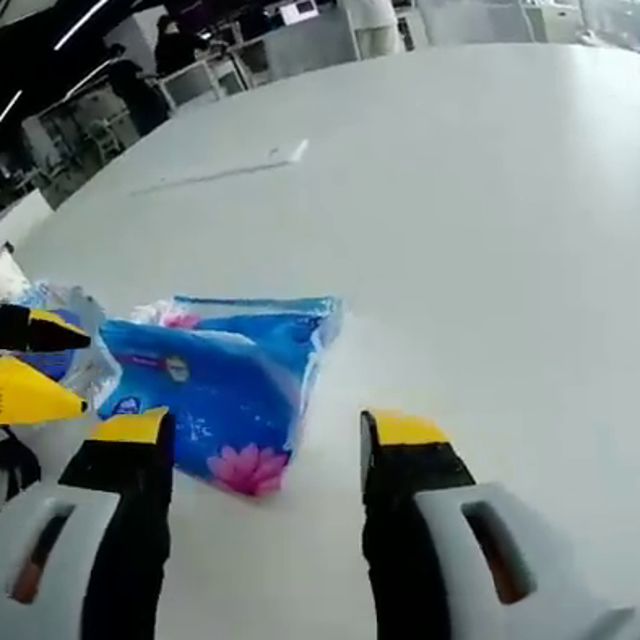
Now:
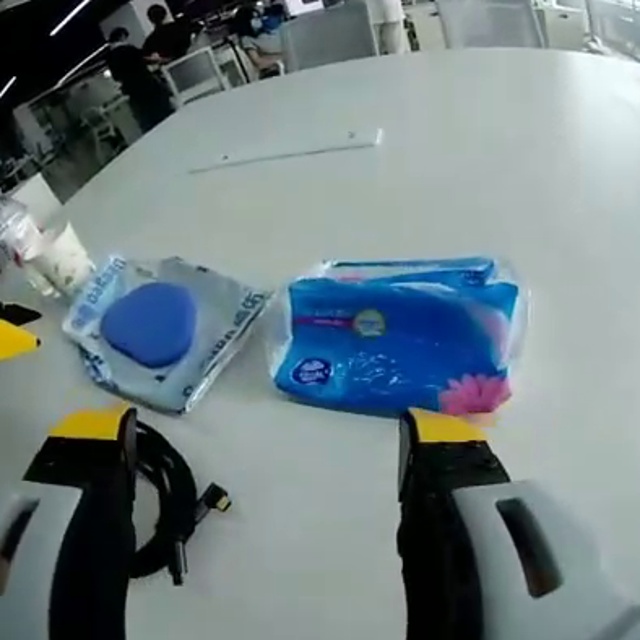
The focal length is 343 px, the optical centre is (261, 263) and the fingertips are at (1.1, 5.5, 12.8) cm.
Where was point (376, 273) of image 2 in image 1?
[213, 313]
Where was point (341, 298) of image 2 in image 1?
[144, 341]
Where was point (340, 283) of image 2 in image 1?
[143, 326]
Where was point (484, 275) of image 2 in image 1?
[322, 321]
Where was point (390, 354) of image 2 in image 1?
[195, 405]
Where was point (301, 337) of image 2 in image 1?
[128, 373]
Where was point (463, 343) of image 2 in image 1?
[258, 401]
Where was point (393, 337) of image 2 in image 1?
[196, 386]
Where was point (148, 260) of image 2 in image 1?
[64, 287]
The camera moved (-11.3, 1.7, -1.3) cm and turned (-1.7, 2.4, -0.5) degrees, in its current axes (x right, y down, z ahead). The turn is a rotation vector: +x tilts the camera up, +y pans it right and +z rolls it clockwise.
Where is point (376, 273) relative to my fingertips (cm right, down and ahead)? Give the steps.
Match in image 1: (213, 313)
Lens distortion: small
Without the rotation = (213, 313) rotated by (1.7, -2.4, 0.5) degrees = (198, 302)
Disparity in x = 198 - 376 = -178 px
Pixels from centre = 198 - 261 = -63 px
Depth = (focal length * move right - pixels from centre * move ahead) / disparity = (343 * (-11.3) - (-63) * (-1.3)) / (-178) = (-3875.9 - 81.9) / (-178) = -3957.8 / (-178) = 22.2 cm
Right of the camera ≈ 7.8 cm
Down from the camera ≈ 0.7 cm
From the fingertips = (right, down, depth) - fingertips = (7.8, 0.7, 22.2) - (1.1, 5.5, 12.8) = (6.7, -4.8, 9.4) cm
Between the fingers? no
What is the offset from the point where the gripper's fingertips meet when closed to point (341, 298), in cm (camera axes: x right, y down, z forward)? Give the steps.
Match in image 1: (144, 341)
Lens distortion: small
Without the rotation = (144, 341) rotated by (1.7, -2.4, 0.5) degrees = (128, 330)
Disparity in x = 128 - 341 = -213 px
Pixels from centre = 128 - 261 = -133 px
Depth = (focal length * move right - pixels from centre * move ahead) / disparity = (343 * (-11.3) - (-133) * (-1.3)) / (-213) = (-3875.9 - 172.9) / (-213) = -4048.8 / (-213) = 19.0 cm
Right of the camera ≈ 4.6 cm
Down from the camera ≈ 2.0 cm
From the fingertips = (right, down, depth) - fingertips = (4.6, 2.0, 19.0) - (1.1, 5.5, 12.8) = (3.5, -3.5, 6.2) cm
Between the fingers? no
